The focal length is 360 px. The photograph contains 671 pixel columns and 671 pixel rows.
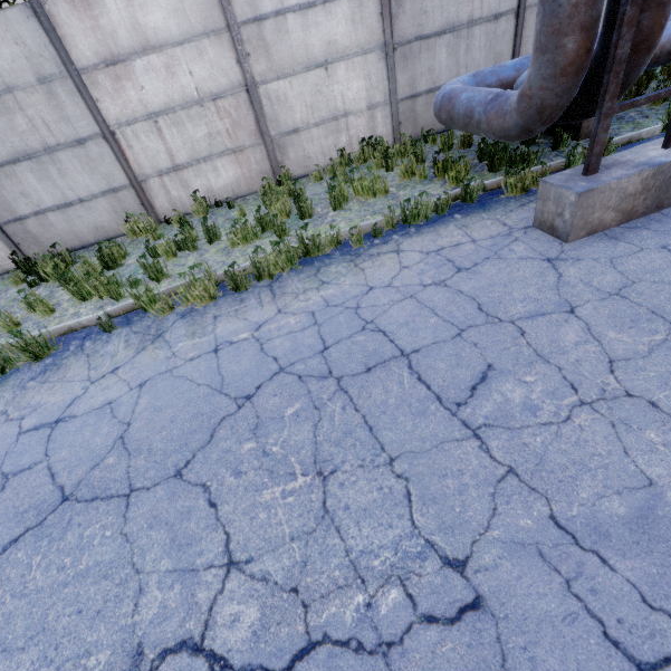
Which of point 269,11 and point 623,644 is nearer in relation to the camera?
point 623,644

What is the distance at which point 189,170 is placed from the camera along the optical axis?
764cm

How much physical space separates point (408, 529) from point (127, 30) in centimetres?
857

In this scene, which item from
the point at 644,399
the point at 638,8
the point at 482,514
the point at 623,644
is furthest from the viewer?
the point at 638,8

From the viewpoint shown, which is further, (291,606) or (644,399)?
(644,399)

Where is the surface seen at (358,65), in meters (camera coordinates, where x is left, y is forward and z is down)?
(-0.47, 7.43, -5.49)

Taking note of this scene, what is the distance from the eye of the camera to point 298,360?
142 inches

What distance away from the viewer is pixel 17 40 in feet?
19.4

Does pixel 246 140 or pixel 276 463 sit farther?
pixel 246 140

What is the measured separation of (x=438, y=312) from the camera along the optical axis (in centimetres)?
373

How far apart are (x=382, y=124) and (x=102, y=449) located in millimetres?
8270

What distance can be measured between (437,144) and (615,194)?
4.96 m

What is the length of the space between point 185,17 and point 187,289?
5.18 meters

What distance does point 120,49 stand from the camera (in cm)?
631

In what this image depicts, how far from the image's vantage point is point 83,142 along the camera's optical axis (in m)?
6.87

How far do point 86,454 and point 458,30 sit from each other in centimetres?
976

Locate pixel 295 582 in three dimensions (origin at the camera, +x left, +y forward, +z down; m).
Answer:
(0.24, 2.11, 1.49)

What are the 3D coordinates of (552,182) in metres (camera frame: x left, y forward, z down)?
(-2.42, 4.08, -1.70)

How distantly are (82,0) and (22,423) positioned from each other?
6.74 metres

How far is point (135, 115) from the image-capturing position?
687 centimetres

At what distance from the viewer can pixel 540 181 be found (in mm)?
4210

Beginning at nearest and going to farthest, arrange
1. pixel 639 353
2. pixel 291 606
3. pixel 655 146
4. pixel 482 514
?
pixel 291 606
pixel 482 514
pixel 639 353
pixel 655 146

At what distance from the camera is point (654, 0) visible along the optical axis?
364 centimetres
